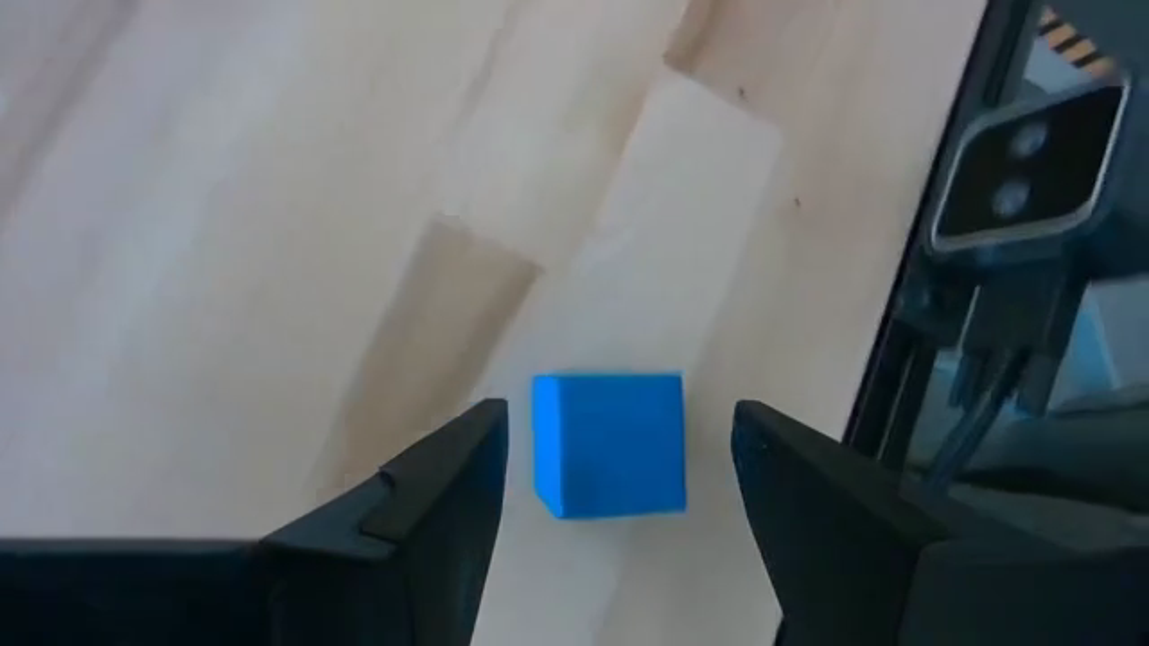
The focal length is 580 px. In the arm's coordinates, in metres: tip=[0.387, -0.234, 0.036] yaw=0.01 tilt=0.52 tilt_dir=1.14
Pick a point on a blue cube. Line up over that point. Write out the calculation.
Blue cube: pixel (611, 445)
Where the gripper would land: (615, 427)
Gap right in the image ≈ 0.000 m
Gap up in the image ≈ -0.004 m
Image right, in the arm's axes = (cos(yaw), sin(yaw)) = (cos(0.01), sin(0.01)) = (1.000, 0.010)
Image up, in the arm's axes = (-sin(yaw), cos(yaw)) = (-0.010, 1.000)
Move = gap right × image right + gap up × image up = 0.000 × (1.000, 0.010) + (-0.004) × (-0.010, 1.000) = (0.000, -0.004) m
New position = tip + move = (0.387, -0.234) + (0.000, -0.004) = (0.387, -0.238) m
Distance to move = √(0.000² + (-0.004)²) = 0.004 m
Lined up before the move (within 0.02 m)? 0.004 < 0.02, so yes
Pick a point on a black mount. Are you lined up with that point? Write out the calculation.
Black mount: pixel (1031, 153)
Where the gripper would land: (615, 427)
Gap right in the image ≈ 0.108 m
Gap up in the image ≈ 0.066 m
Image right, in the arm's axes = (cos(yaw), sin(yaw)) = (cos(0.01), sin(0.01)) = (1.000, 0.010)
Image up, in the arm's axes = (-sin(yaw), cos(yaw)) = (-0.010, 1.000)
Move = gap right × image right + gap up × image up = 0.108 × (1.000, 0.010) + 0.066 × (-0.010, 1.000) = (0.107, 0.067) m
New position = tip + move = (0.387, -0.234) + (0.107, 0.067) = (0.494, -0.167) m
Distance to move = √(0.107² + 0.067²) = 0.126 m
Lined up (within 0.02 m)? 0.126 ≥ 0.02, so no
